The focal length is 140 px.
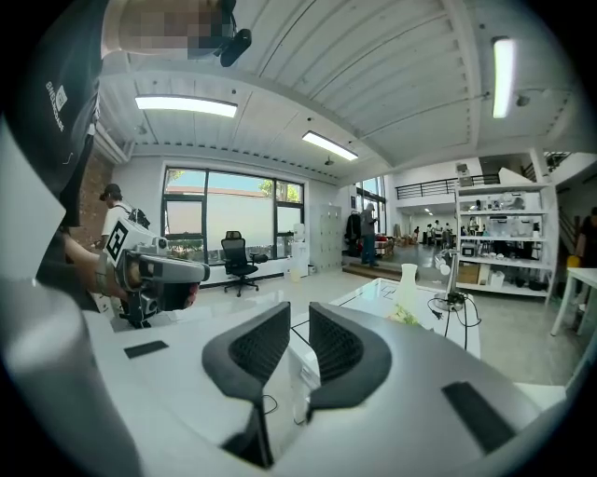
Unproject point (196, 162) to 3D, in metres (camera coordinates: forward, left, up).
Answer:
(2.308, 2.140, 1.503)

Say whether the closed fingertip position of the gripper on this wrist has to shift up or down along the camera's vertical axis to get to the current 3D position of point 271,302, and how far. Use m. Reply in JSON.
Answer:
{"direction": "down", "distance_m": 1.028}

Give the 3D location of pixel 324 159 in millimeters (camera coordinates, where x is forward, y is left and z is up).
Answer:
(3191, -585, 1869)

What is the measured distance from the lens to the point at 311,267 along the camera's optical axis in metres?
3.48

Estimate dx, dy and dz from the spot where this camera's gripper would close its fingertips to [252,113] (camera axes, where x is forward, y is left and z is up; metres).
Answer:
(1.497, 0.694, 1.840)

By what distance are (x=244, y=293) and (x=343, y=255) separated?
9.737 ft

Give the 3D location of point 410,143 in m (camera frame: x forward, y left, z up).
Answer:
(2.102, -2.239, 1.859)

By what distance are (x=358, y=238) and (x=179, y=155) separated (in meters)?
5.15

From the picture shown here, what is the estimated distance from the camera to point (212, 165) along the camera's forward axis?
8.318 feet

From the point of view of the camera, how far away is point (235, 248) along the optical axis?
8.752 feet

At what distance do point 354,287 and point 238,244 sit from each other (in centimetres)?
248.7

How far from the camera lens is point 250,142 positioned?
7.662 ft

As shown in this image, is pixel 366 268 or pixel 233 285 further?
pixel 366 268

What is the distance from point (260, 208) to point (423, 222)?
6870mm

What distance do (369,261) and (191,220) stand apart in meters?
4.28

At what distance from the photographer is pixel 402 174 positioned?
17.242 feet

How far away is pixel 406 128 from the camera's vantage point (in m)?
1.70

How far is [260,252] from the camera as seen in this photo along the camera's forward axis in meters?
3.43

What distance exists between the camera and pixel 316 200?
4047mm

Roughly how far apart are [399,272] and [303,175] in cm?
340.7

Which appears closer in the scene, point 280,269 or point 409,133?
point 409,133

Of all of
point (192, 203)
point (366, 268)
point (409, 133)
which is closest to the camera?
point (409, 133)

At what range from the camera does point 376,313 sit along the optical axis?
496mm

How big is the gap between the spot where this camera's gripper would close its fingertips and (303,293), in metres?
2.54

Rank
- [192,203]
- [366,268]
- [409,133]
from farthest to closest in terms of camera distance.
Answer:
[366,268] → [192,203] → [409,133]

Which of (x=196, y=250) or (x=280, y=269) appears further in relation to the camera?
(x=280, y=269)

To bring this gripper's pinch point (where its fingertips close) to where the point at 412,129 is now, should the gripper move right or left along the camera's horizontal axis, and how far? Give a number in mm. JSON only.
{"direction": "right", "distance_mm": 1943}
